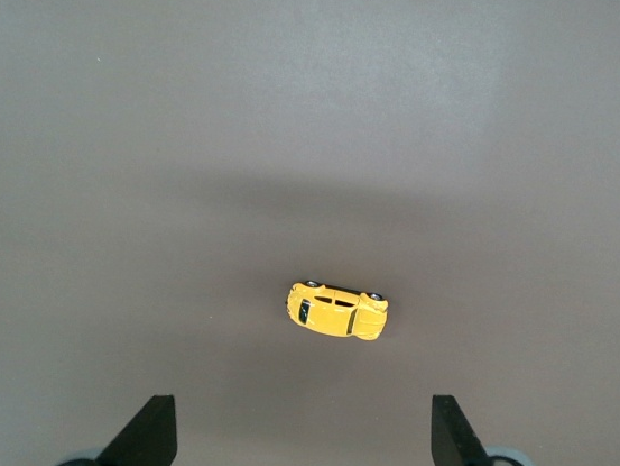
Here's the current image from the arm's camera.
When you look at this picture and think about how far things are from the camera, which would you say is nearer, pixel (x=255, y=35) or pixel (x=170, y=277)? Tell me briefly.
Depth-wise, of pixel (x=255, y=35) and pixel (x=170, y=277), the nearer is pixel (x=255, y=35).
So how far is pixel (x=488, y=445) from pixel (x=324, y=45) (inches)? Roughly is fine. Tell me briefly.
The distance of pixel (x=488, y=445) from pixel (x=324, y=45) is about 19 inches.
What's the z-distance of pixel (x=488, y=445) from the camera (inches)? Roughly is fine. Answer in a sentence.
Seen from the camera, pixel (x=488, y=445) lies at a depth of 19 inches.
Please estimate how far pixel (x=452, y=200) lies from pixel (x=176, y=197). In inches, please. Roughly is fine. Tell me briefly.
Straight-line distance, pixel (x=452, y=200) to pixel (x=176, y=197): 11 inches.
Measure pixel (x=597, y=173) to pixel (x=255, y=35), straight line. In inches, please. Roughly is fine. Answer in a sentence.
The real-world distance between pixel (x=597, y=173) and pixel (x=255, y=35) is approximately 14 inches.
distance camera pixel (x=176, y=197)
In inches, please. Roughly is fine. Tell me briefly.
The scene depth at pixel (x=176, y=197) is 18 inches.
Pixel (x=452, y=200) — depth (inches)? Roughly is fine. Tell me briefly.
In camera coordinates, pixel (x=452, y=200) has a depth of 17 inches.
